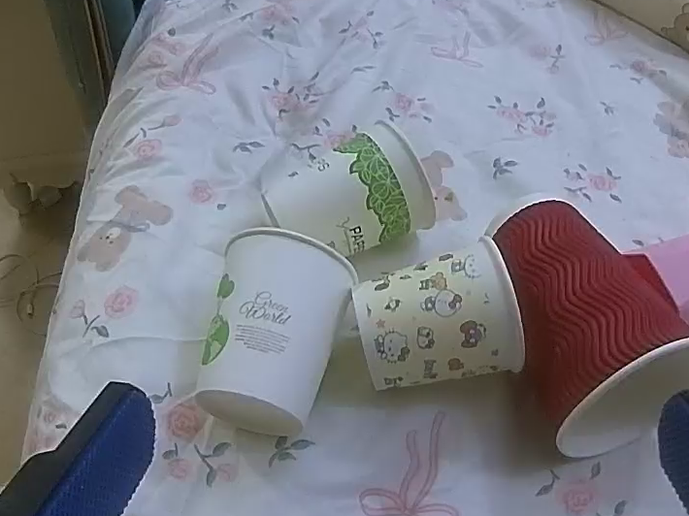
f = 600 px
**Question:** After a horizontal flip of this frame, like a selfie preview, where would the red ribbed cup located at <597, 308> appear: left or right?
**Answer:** Left.

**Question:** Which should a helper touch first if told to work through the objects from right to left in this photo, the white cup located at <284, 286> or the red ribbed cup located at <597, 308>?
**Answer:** The red ribbed cup.

